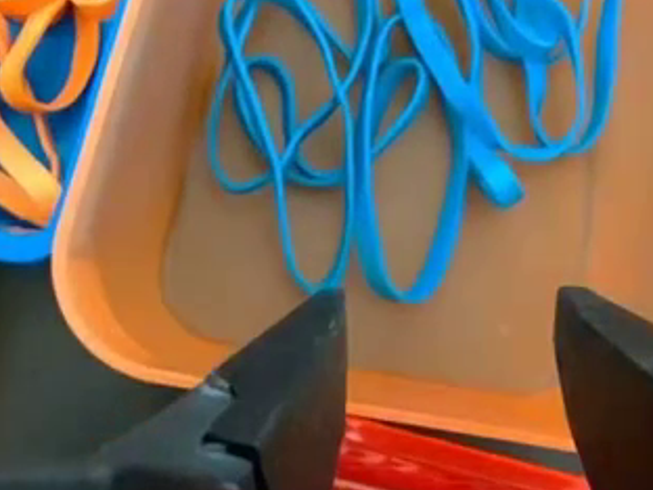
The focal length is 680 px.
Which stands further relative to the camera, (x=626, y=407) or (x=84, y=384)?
(x=84, y=384)

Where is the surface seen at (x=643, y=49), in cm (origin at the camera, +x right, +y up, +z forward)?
(8.9, 5.5, 18.1)

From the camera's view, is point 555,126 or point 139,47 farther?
point 555,126

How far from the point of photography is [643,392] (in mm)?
74

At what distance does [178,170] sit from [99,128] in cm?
6.0

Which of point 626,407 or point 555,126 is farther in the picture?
point 555,126

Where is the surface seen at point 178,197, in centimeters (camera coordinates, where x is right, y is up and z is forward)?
(-3.6, 1.2, 17.3)

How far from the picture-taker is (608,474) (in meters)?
0.09

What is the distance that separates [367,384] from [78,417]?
6.8 centimetres

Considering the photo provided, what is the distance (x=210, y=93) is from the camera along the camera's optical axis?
17.6 cm

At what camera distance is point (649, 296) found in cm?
15.6

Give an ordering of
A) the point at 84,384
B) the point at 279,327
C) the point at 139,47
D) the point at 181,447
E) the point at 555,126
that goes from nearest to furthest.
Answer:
the point at 181,447 → the point at 279,327 → the point at 139,47 → the point at 84,384 → the point at 555,126

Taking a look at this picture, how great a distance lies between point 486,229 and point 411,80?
0.150 ft

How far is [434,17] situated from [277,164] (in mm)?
67

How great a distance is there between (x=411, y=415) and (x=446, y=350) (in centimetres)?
6.8

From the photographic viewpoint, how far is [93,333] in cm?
10.4

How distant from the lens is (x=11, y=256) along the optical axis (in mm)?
114

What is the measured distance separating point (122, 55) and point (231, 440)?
0.250 ft

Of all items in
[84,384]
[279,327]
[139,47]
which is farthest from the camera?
[84,384]

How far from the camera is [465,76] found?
0.19 metres

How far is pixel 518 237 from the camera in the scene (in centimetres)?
18.3

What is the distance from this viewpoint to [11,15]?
165mm

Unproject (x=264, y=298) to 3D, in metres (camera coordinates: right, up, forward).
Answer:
(-0.015, -0.013, 0.172)
